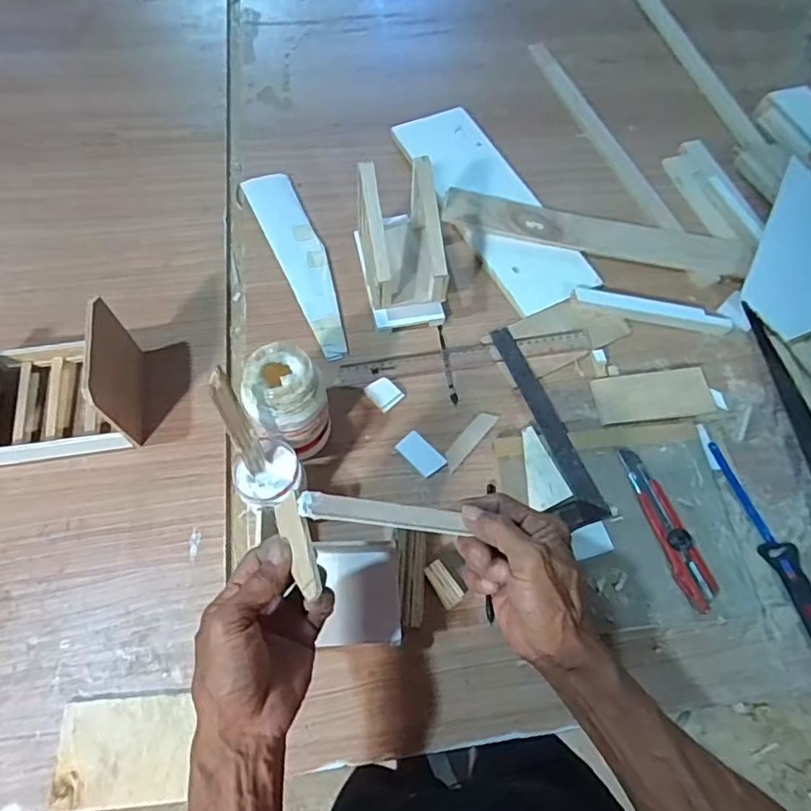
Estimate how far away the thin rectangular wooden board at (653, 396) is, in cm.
66.8
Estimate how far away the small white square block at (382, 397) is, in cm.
65.5
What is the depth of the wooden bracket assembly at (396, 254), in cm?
66.4
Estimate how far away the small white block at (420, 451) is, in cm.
62.8
